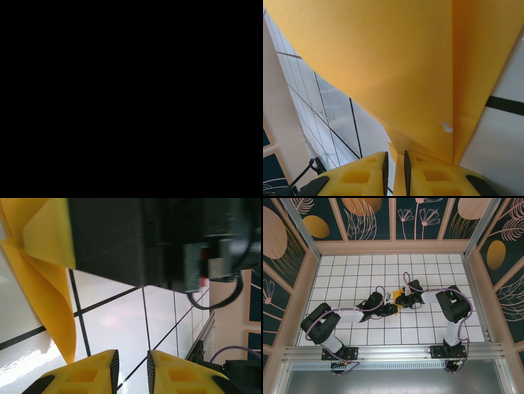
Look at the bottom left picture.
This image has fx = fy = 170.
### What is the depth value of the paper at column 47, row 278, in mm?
About 115 millimetres.

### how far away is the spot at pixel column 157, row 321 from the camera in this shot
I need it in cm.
The depth is 25.8 centimetres.

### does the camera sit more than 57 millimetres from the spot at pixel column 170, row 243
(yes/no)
Yes

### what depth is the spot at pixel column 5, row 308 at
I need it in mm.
98 millimetres from the camera.

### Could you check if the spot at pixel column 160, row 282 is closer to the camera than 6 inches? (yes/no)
Yes

